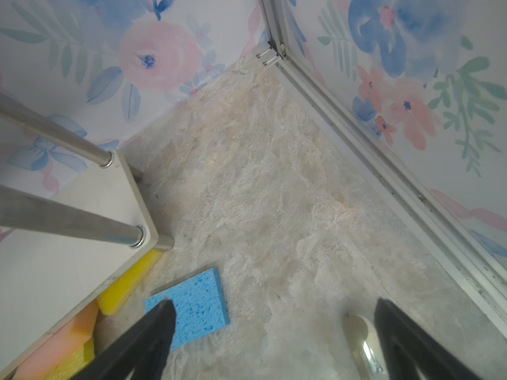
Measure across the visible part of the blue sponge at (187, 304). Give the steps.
Actual size ≈ 7.7 cm
Edge pixels: (178, 284), (202, 336)
Size in pixels = √((202 - 178)² + (336 - 284)²) = 57 px
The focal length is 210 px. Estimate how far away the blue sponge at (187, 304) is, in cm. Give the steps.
Depth = focal length · actual size / size in pixels = 210 · 7.7 / 57 = 28.4 cm
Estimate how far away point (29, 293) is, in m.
0.318
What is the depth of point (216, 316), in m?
0.293
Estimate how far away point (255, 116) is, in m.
0.404
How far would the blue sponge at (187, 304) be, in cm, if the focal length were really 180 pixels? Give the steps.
Depth = focal length · actual size / size in pixels = 180 · 7.7 / 57 = 24.3 cm
